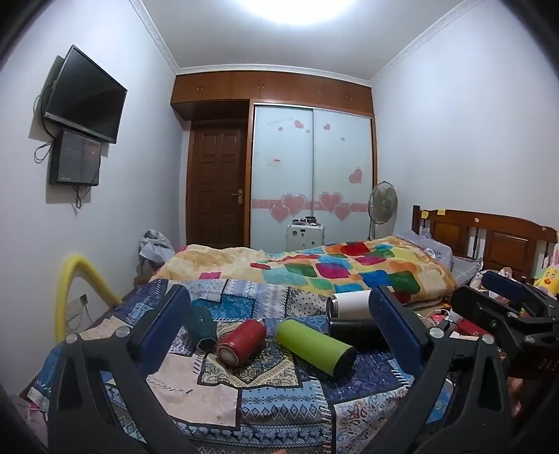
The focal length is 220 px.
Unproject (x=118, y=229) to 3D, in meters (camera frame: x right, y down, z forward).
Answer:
(-1.260, 0.032, 1.332)

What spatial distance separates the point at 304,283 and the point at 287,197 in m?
1.626

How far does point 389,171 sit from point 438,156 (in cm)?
80.5

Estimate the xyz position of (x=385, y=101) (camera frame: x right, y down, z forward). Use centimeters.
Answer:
(123.4, -145.6, 199.3)

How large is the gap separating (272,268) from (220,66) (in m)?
2.481

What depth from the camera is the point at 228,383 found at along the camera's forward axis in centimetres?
27.7

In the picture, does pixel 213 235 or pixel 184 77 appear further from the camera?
pixel 213 235

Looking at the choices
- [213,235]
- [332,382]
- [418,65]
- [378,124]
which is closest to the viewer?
[332,382]

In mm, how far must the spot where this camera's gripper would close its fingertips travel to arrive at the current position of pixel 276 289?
654

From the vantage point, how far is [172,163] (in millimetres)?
2437

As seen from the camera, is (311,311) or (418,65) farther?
(418,65)

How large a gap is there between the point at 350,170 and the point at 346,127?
53.8 cm

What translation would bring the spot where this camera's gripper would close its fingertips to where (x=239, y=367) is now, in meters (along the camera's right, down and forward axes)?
(-0.075, 0.230, 0.199)

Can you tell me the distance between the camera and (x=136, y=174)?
1.583 m

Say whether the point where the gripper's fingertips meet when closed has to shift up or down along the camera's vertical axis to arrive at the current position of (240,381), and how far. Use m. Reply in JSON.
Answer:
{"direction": "down", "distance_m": 0.235}

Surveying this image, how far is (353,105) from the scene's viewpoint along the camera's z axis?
2.270 meters

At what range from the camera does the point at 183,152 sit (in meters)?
2.735

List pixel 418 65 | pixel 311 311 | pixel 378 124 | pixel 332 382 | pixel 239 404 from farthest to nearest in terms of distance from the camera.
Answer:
pixel 378 124, pixel 418 65, pixel 311 311, pixel 332 382, pixel 239 404

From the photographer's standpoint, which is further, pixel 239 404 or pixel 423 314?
pixel 423 314

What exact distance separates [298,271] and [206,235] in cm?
228.4

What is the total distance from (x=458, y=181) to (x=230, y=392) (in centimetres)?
172.7

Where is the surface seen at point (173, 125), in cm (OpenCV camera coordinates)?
(-137.0, -128.2, 231.8)

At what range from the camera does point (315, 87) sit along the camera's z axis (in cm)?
219.8

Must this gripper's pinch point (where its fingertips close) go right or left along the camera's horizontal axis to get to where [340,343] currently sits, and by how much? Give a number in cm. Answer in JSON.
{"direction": "right", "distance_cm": 10.5}

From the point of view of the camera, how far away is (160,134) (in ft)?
6.474

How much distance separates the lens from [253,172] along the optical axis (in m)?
2.308

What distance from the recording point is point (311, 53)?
1.772 metres
